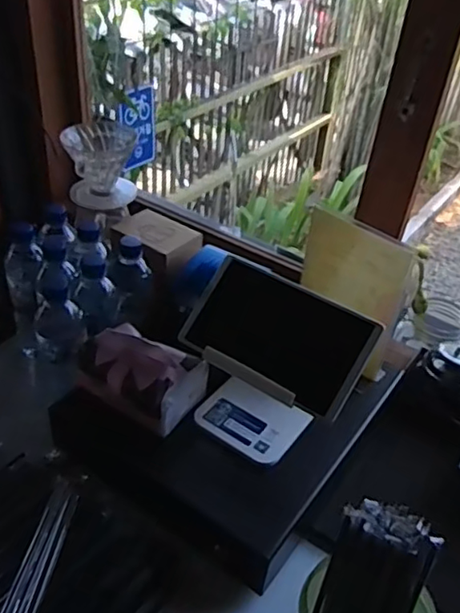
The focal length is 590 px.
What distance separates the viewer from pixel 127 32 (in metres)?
2.479

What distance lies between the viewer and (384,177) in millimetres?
847

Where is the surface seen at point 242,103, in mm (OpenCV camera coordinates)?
(57, -945, 2798)

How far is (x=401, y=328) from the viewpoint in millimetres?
1029

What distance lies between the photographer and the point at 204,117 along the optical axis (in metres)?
2.649

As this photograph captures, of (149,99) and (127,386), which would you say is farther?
(149,99)

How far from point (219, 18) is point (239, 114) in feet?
1.416

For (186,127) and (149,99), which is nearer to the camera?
(149,99)

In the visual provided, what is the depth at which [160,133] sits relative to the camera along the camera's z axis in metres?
2.469

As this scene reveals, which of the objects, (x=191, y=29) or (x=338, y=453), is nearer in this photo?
(x=338, y=453)

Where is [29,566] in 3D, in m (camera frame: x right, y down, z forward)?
(-0.211, 0.273, 0.604)

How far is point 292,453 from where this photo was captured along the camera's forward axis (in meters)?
0.717

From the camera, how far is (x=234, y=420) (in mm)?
728

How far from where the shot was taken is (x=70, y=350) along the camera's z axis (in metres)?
0.732

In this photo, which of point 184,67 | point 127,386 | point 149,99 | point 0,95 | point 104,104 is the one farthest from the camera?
point 184,67

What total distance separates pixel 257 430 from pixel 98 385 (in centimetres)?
20.2

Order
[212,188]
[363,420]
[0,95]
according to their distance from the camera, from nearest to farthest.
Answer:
[363,420] < [0,95] < [212,188]

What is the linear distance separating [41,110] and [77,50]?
0.419 ft

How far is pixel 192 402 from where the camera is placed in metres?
0.733

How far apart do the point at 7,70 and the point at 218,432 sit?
2.497 feet

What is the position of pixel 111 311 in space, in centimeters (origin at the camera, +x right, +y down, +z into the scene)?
(-15.9, 0.7, 78.9)

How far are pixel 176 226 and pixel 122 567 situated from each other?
0.486 metres

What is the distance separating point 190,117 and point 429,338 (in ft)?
6.129
